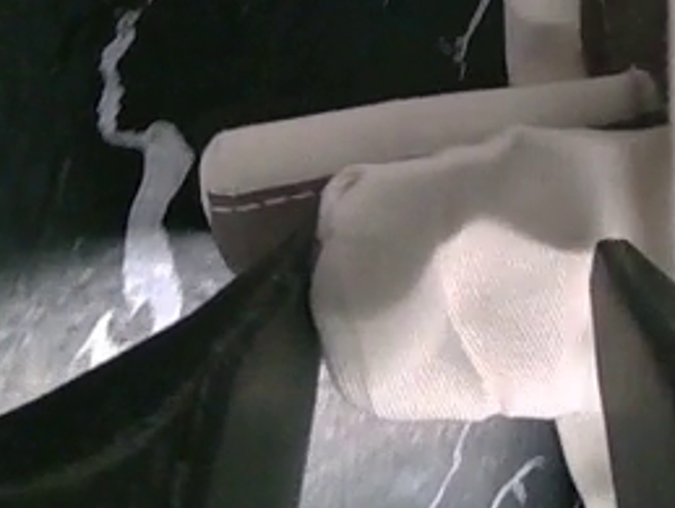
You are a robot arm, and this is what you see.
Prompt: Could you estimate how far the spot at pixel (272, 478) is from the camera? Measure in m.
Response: 0.12 metres.

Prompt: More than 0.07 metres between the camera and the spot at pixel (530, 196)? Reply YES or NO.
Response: YES.

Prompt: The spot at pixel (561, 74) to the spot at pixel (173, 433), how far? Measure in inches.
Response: 4 inches.

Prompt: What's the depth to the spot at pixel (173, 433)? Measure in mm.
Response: 82 millimetres.

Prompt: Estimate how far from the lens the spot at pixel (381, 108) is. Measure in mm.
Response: 149 millimetres.

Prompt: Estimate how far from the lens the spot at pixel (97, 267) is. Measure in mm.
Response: 153 millimetres.

